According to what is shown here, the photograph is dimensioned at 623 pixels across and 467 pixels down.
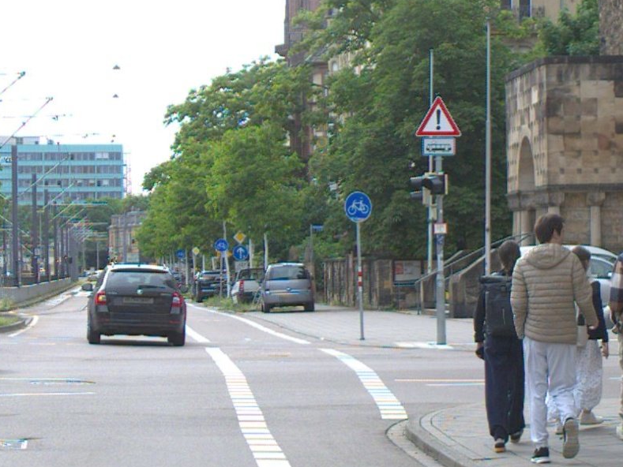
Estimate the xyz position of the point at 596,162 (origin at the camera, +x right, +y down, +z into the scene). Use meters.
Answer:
(7.56, -1.86, 72.52)

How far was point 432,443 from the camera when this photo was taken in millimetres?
23357

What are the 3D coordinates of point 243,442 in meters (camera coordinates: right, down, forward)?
(-0.58, 1.77, 22.99)

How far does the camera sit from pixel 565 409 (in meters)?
19.8

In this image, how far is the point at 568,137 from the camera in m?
72.6

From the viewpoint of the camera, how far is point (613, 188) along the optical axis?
238 feet

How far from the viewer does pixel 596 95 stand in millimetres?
72575

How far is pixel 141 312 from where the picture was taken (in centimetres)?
4768

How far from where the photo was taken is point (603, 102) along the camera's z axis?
238 feet

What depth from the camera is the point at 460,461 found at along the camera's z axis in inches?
849

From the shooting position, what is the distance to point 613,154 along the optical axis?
72565 mm
